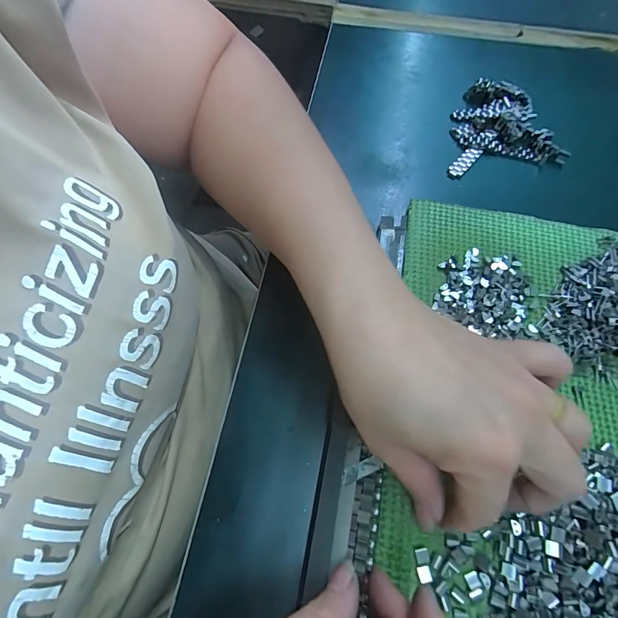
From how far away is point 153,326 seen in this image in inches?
6.06

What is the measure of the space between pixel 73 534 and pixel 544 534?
0.701ft

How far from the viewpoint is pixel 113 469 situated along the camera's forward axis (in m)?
0.150

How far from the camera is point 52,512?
13.2 centimetres

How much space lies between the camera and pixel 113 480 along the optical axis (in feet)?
0.495

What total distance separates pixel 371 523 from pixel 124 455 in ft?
0.395

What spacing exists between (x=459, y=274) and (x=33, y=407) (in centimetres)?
24.1

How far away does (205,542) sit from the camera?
19.1 cm

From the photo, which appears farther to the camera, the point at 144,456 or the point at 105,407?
the point at 144,456

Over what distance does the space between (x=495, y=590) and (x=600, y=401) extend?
0.413ft

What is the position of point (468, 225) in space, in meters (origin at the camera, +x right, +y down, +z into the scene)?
(0.120, -0.063, 0.274)

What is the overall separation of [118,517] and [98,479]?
24 mm

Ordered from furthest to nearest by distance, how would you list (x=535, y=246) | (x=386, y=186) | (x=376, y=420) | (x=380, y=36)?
1. (x=380, y=36)
2. (x=386, y=186)
3. (x=535, y=246)
4. (x=376, y=420)

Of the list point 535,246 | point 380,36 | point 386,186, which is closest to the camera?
point 535,246

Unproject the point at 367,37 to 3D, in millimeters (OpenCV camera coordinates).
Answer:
(66, -306, 411)

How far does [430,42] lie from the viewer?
1.285 feet

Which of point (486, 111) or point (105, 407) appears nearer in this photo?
point (105, 407)

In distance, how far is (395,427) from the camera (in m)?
0.150

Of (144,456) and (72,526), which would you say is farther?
(144,456)

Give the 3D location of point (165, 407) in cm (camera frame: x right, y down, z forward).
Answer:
(-6.7, 4.6, 17.1)

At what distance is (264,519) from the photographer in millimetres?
197

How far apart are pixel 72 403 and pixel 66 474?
26mm

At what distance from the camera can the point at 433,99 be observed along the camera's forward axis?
35.3 cm
